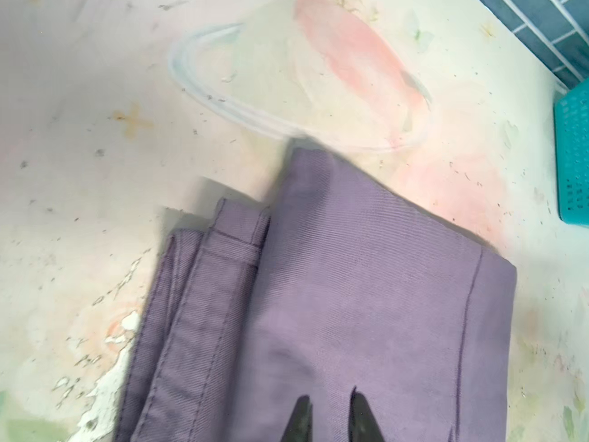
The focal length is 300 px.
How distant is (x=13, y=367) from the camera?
190 mm

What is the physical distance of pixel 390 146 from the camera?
30.4 centimetres

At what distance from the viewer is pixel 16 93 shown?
0.653 feet

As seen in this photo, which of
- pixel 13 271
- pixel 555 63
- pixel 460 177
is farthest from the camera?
pixel 555 63

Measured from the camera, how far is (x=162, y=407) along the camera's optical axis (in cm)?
19.6

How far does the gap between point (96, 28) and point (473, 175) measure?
0.386 meters

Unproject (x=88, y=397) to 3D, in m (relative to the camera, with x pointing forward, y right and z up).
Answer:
(0.201, -0.122, -0.099)

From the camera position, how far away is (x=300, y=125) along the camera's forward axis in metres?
0.266

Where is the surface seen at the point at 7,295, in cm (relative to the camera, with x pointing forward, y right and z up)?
(19.1, -15.7, -3.8)

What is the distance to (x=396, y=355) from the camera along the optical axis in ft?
0.805

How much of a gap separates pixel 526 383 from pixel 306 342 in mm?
365

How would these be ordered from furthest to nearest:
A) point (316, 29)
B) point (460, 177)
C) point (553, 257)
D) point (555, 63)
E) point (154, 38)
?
point (555, 63)
point (553, 257)
point (460, 177)
point (316, 29)
point (154, 38)

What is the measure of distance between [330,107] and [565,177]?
1.352 feet

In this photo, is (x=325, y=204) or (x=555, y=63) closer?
(x=325, y=204)

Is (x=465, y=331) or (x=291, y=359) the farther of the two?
(x=465, y=331)

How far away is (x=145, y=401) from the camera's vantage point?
20.0 cm

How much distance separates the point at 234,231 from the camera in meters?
0.225

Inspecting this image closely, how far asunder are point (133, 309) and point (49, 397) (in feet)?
0.189

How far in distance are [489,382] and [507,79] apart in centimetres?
38.6

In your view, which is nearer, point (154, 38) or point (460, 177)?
point (154, 38)

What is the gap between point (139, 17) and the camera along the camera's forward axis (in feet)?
0.741

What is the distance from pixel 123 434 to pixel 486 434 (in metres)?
0.323

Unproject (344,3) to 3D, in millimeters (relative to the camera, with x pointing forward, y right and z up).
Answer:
(296, 51, 203)
